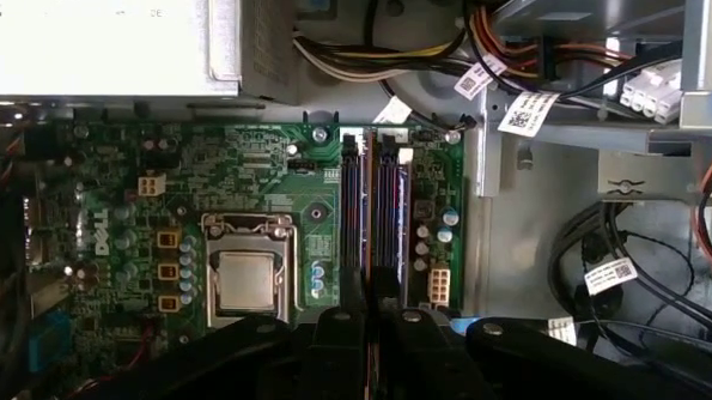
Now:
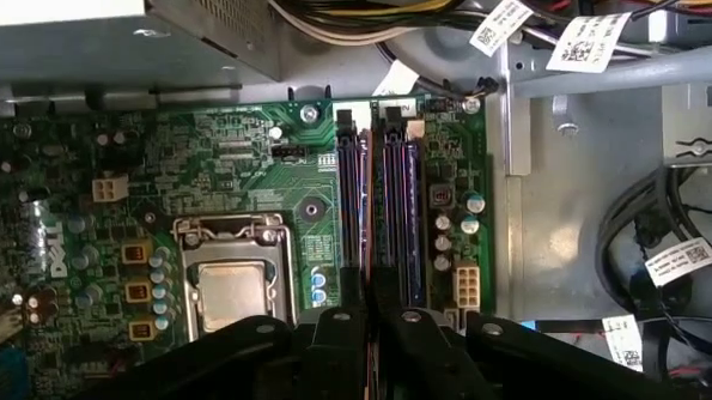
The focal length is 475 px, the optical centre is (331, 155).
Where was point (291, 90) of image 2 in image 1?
[306, 113]
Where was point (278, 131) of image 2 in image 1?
[294, 148]
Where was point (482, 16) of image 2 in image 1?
[467, 65]
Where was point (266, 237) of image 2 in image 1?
[277, 234]
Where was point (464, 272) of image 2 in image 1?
[438, 273]
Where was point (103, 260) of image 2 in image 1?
[140, 243]
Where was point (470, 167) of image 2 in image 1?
[449, 187]
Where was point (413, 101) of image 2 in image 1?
[406, 130]
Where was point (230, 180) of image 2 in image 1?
[250, 184]
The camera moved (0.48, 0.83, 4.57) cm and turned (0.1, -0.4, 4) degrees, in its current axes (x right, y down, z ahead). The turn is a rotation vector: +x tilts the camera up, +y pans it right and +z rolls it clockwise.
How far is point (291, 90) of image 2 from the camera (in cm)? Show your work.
Match in image 1: (306, 113)
Lens distortion: small
Corrected for the turn = (306, 113) rotated by (-0.1, 0.4, -4) degrees = (306, 116)
Disparity in y = 116 - 90 = 26 px
Pixels from centre = 116 - 155 = -39 px
Depth = (focal length · move down - pixels from centre · move ahead) / disparity = (475 · 0.83 - (-39) · 4.57) / 26 = (394.25 - (-178.23)) / 26 = 572.48 / 26 = 22.0 cm
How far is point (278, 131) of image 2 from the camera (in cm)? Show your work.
Match in image 1: (294, 148)
Lens distortion: small
Corrected for the turn = (294, 148) rotated by (-0.1, 0.4, -4) degrees = (297, 151)
Disparity in y = 151 - 131 = 20 px
Pixels from centre = 151 - 155 = -4 px
Depth = (focal length · move down - pixels from centre · move ahead) / disparity = (475 · 0.83 - (-4) · 4.57) / 20 = (394.25 - (-18.28)) / 20 = 412.53 / 20 = 20.6 cm
